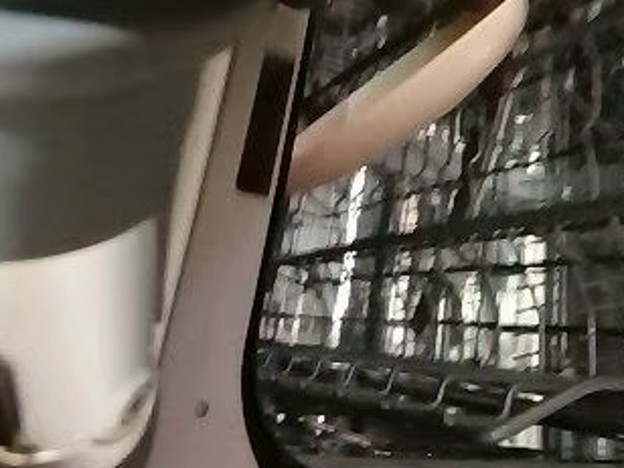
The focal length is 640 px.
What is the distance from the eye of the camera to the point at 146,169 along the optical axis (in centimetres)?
6.6

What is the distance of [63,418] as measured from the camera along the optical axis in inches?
3.10

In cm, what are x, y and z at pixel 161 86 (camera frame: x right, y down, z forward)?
(-1.4, -1.3, 5.9)

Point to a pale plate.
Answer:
(402,88)

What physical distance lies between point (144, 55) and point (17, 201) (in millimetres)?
18

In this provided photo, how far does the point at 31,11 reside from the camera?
0.051m

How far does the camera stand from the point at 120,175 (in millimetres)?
63

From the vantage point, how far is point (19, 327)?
70 mm

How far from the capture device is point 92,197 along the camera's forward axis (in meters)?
0.063

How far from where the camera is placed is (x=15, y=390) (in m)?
0.075

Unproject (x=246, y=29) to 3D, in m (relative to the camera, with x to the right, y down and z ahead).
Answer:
(-0.006, -0.019, 0.060)

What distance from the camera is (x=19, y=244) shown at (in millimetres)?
63

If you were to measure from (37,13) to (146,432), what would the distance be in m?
0.056
